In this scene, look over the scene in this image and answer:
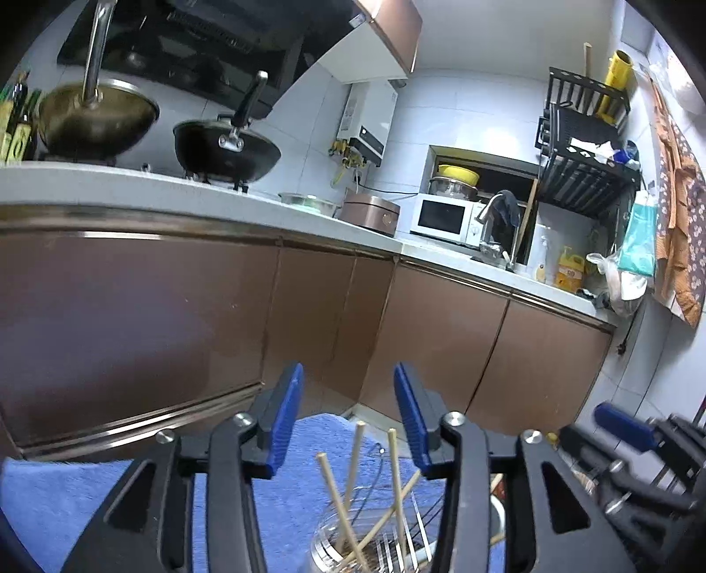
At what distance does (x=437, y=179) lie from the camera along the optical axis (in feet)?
4.817

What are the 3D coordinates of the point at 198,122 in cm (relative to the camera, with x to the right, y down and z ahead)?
(-35.3, -40.8, 46.1)

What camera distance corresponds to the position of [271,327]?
55.9 centimetres

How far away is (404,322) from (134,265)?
2.997 feet

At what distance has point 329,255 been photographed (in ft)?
2.162

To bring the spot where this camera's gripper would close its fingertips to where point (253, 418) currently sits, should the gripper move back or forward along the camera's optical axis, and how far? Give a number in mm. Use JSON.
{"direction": "back", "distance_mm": 47}

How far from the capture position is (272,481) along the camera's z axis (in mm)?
277

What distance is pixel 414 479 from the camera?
0.558ft

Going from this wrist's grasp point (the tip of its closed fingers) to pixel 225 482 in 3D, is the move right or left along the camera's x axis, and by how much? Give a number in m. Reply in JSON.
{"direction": "left", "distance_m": 0.034}

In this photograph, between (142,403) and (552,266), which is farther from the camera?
(552,266)

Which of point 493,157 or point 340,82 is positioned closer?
point 340,82

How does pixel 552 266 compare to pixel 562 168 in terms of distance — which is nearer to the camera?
pixel 562 168

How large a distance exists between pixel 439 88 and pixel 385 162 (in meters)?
0.704

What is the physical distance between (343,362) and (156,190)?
780mm

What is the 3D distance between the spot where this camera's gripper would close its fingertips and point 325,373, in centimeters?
73.8

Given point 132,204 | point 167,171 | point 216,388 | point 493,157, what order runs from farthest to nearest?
point 493,157 > point 167,171 > point 216,388 > point 132,204

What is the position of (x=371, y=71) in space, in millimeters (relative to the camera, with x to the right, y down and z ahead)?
(111, -1120, 994)

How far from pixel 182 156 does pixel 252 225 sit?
14.51 inches

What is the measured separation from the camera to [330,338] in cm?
78.5

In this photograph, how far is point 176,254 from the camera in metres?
0.330

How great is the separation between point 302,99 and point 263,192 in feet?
1.698

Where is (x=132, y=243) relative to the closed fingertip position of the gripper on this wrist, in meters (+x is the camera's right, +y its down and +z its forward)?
(-0.283, -0.104, 0.134)

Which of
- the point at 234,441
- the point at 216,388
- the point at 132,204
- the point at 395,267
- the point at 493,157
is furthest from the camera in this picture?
the point at 493,157

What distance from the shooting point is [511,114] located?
1.144m

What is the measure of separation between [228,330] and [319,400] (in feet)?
1.658

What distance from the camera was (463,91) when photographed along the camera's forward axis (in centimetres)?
126.8

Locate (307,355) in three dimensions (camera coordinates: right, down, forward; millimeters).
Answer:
(-111, 159, 713)
